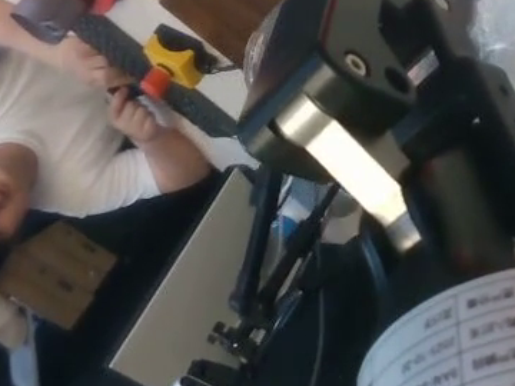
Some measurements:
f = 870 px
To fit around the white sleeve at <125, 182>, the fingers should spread 108 millimetres.
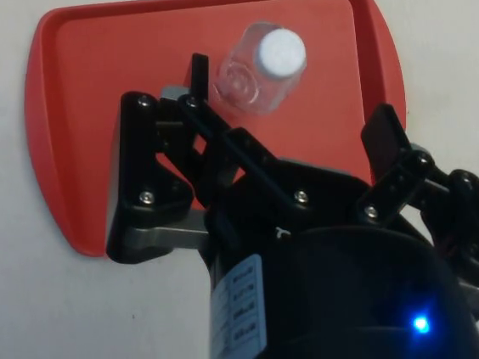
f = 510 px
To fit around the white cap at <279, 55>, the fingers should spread 32 millimetres.
